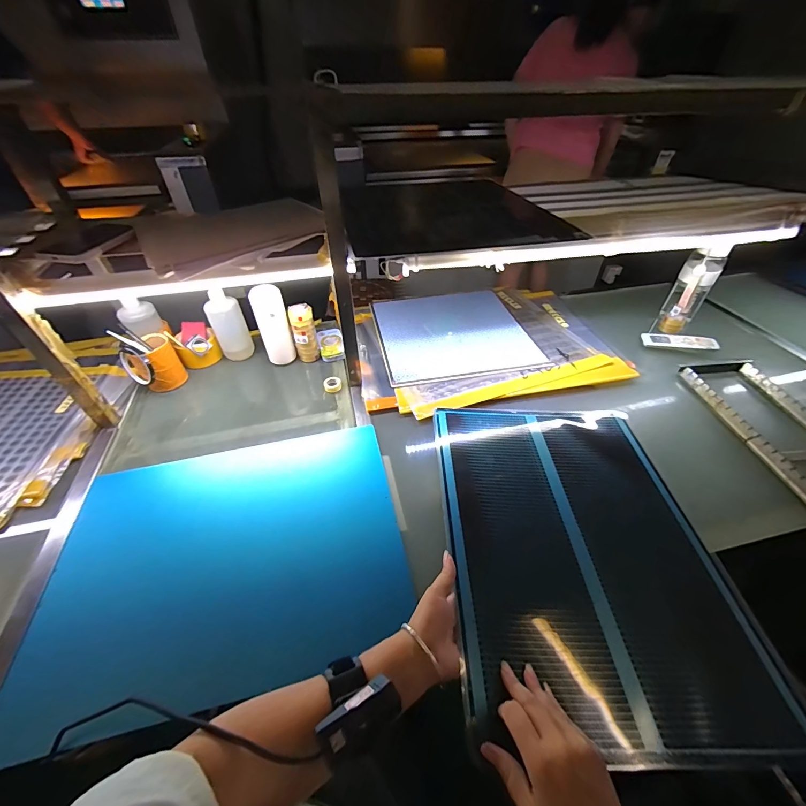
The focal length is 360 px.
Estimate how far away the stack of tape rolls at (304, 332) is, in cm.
85.0
